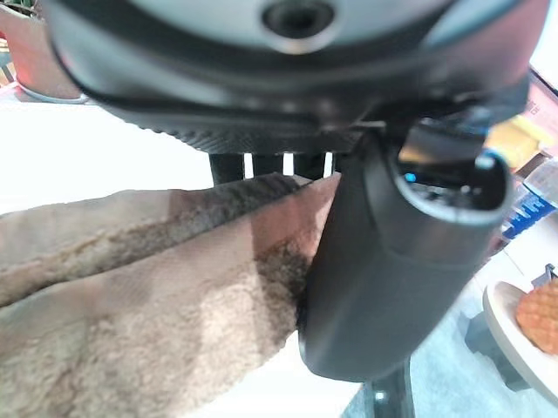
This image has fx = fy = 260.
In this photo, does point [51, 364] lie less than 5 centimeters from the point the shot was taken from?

nope

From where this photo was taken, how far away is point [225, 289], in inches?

The depth of point [225, 289] is 3.4 inches.

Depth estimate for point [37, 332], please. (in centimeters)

From the viewpoint of this photo, point [37, 332] is 6.5 centimeters away.

